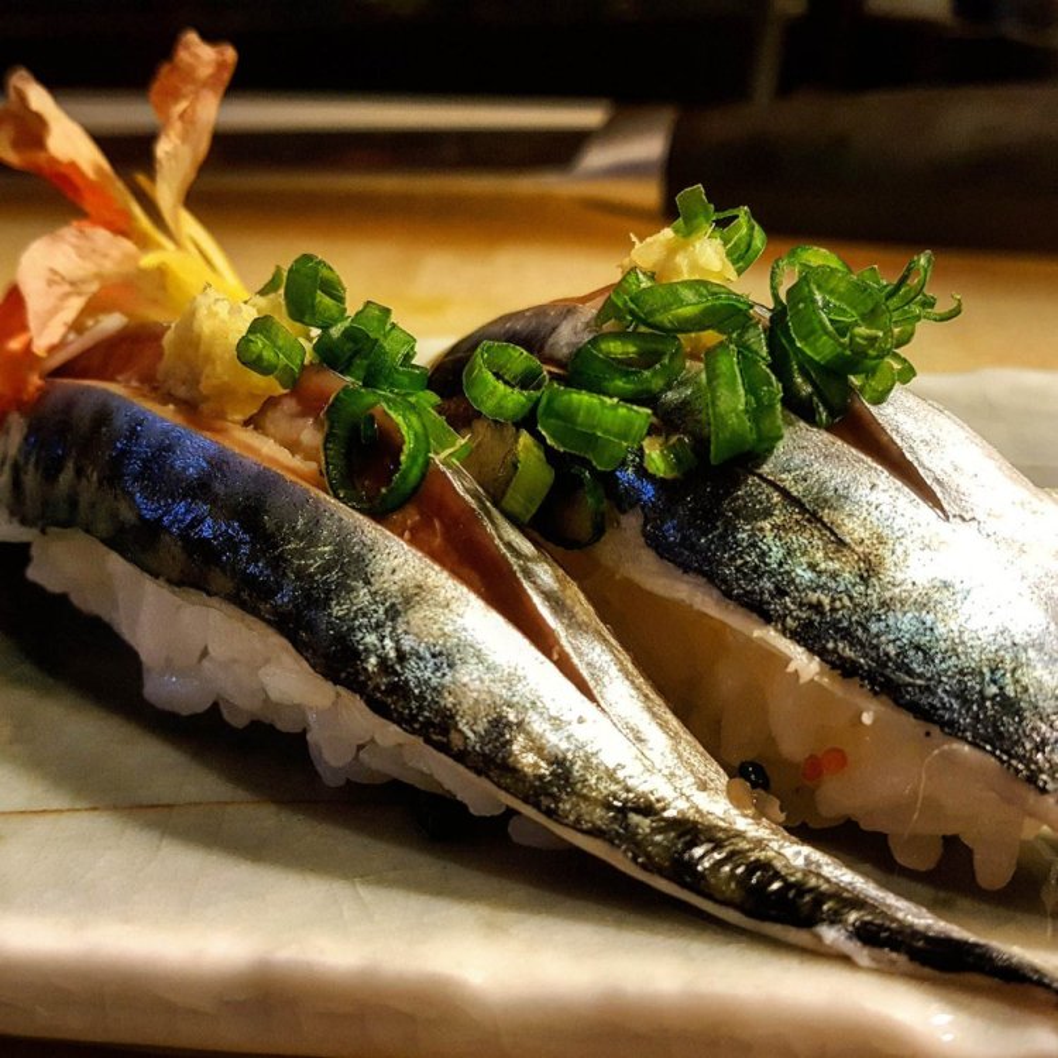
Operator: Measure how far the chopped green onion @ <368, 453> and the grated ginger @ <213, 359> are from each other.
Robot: approx. 16 millimetres
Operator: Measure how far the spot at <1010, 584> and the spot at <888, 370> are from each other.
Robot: approx. 21 millimetres
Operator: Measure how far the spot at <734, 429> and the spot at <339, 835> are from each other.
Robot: approx. 40 millimetres
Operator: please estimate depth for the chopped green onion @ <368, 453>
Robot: approx. 136 millimetres
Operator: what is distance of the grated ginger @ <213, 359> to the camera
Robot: approx. 142 millimetres
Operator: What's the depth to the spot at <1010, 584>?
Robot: approx. 125 millimetres
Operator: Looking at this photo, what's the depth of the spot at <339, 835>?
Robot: approx. 131 millimetres
